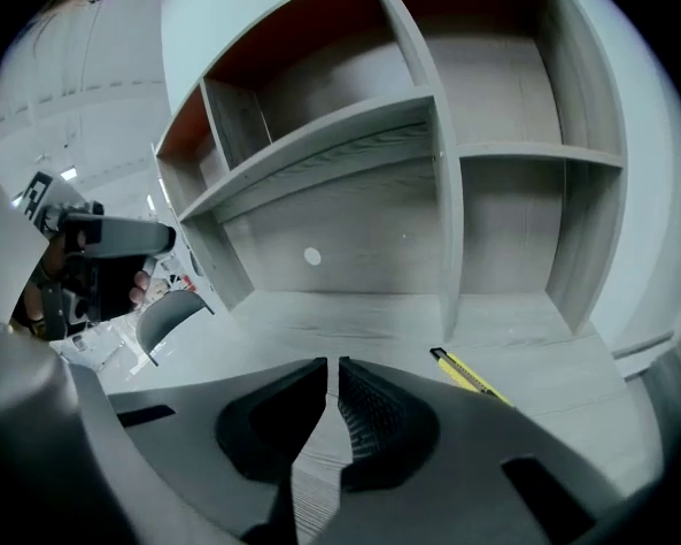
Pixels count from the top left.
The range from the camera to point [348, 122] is 6 in.
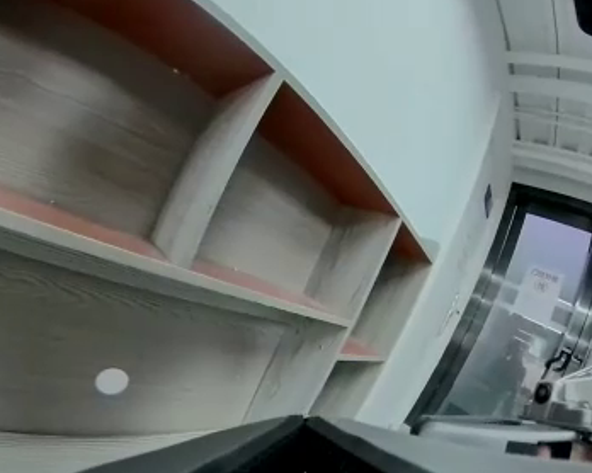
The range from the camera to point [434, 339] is 61 in.
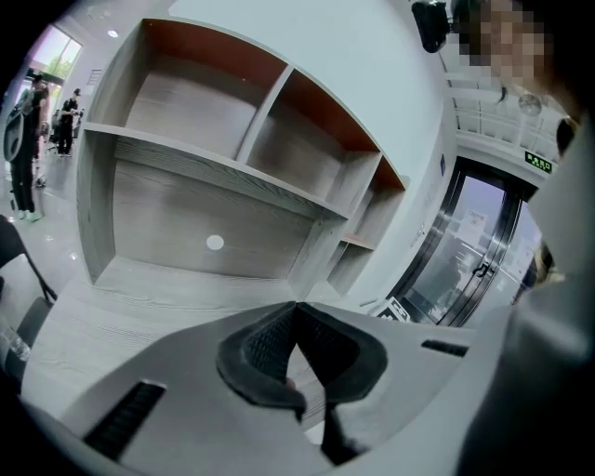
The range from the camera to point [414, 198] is 34 in.
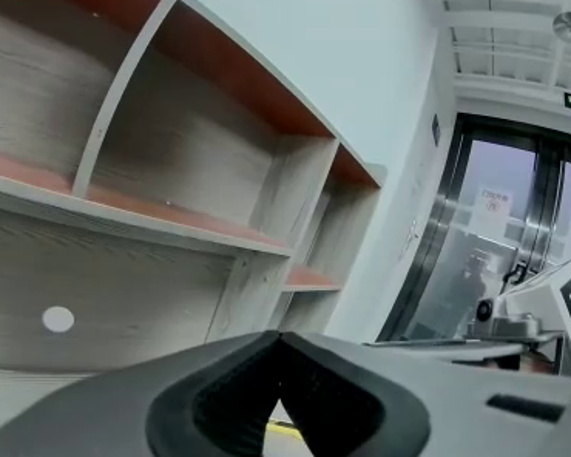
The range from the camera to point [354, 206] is 24 in.
